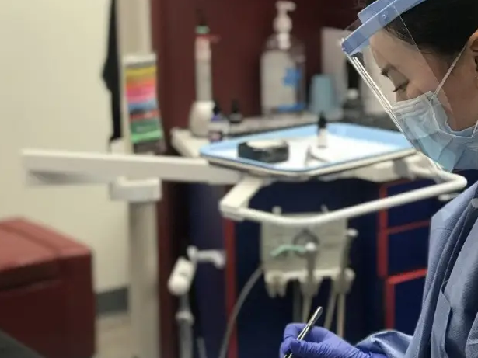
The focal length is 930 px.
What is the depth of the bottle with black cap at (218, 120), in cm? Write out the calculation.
Edge pixels: (216, 103), (210, 142)
Actual size: about 9.9 cm
Size in the image = sqrt((216 - 210)^2 + (142 - 103)^2) = 39 px
Distance from the camera = focal length * actual size / size in the image = 930 * 9.9 / 39 = 236.1 cm
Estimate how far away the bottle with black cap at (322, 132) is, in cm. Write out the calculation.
Edge pixels: (322, 112), (322, 148)
Actual size: about 8.2 cm
Size in the image = 148 - 112 = 36 px
Distance from the camera = focal length * actual size / size in the image = 930 * 8.2 / 36 = 211.8 cm
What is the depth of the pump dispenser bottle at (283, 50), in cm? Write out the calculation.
Edge pixels: (283, 0), (282, 112)
Actual size: about 31.0 cm
Size in the image = sqrt((283 - 282)^2 + (112 - 0)^2) = 112 px
Distance from the camera = focal length * actual size / size in the image = 930 * 31.0 / 112 = 257.4 cm
